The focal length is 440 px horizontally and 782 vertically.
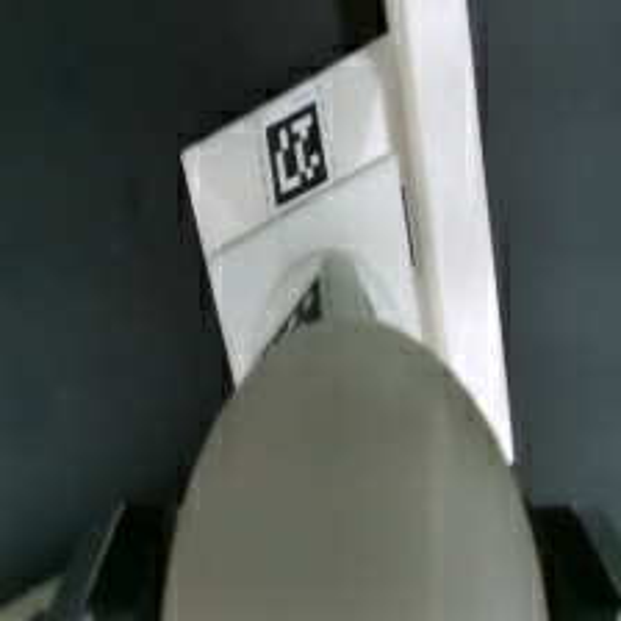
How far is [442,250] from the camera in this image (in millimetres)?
162

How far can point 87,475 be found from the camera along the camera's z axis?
0.203 metres

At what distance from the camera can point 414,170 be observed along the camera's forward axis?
6.60 inches

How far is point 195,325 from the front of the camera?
0.194 metres

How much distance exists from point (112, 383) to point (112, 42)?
0.082 metres

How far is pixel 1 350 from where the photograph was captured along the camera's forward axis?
190 millimetres

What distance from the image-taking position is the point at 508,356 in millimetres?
204

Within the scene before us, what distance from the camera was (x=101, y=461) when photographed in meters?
0.202

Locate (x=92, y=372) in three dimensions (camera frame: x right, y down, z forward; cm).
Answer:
(-9.8, 1.7, 19.4)

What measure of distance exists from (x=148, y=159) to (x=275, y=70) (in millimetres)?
56

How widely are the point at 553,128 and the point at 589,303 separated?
0.051 meters

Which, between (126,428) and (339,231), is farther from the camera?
(126,428)

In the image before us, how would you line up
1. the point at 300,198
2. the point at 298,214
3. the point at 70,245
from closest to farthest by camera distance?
the point at 298,214, the point at 300,198, the point at 70,245

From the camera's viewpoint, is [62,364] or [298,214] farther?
[62,364]

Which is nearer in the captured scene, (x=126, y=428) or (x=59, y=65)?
(x=59, y=65)

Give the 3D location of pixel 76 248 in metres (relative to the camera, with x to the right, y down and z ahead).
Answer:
(-0.100, -0.014, 0.184)

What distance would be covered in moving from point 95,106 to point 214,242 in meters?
0.056

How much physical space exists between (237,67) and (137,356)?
8.4 cm

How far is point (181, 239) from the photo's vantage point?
187mm

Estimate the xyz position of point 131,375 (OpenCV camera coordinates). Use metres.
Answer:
(-0.082, 0.018, 0.196)

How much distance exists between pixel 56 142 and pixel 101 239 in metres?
0.027

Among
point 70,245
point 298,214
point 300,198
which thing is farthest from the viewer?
point 70,245

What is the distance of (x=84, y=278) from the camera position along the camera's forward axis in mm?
187
